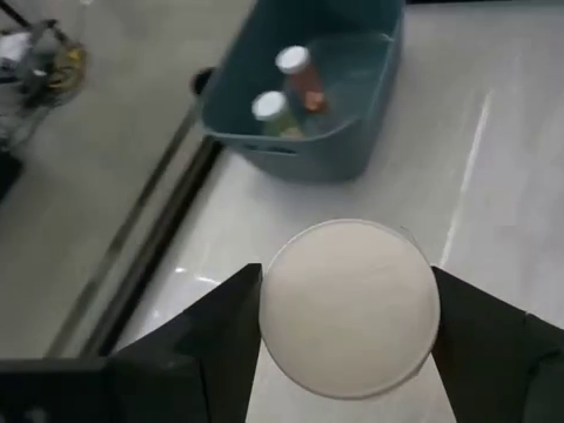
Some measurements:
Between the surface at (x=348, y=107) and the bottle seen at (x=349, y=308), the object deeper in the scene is the surface at (x=348, y=107).
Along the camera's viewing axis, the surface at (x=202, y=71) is 0.423 m out.
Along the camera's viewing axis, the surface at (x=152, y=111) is 2.059 m out.
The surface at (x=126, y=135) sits 2.050 m from the camera.
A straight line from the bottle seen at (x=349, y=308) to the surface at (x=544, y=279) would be 0.209 m long.
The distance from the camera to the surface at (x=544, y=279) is 0.233 m.
